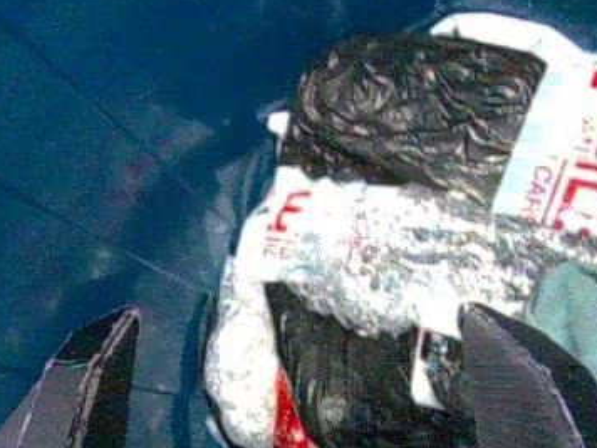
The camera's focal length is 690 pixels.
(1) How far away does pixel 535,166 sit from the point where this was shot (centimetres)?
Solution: 25.8 centimetres
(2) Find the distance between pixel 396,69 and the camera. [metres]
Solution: 0.279 metres
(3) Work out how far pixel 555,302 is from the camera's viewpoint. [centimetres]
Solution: 23.4 centimetres
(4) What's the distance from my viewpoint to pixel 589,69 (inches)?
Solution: 10.6 inches
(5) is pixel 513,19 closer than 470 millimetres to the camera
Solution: yes
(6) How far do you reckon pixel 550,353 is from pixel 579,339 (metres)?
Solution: 0.143 metres
